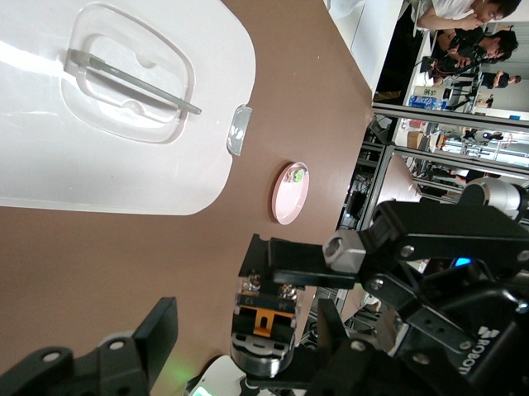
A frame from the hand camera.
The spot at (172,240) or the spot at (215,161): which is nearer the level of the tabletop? The spot at (172,240).
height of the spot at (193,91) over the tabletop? 0.150 metres.
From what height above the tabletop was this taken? 0.409 metres.
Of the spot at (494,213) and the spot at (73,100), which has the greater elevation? The spot at (494,213).
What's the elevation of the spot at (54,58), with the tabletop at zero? 0.151 metres.
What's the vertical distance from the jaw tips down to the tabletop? 0.336 metres.
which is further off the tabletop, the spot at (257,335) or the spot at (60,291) The spot at (257,335).
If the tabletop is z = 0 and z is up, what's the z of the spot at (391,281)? 0.396 metres.
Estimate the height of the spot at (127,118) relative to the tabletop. 0.150 metres.
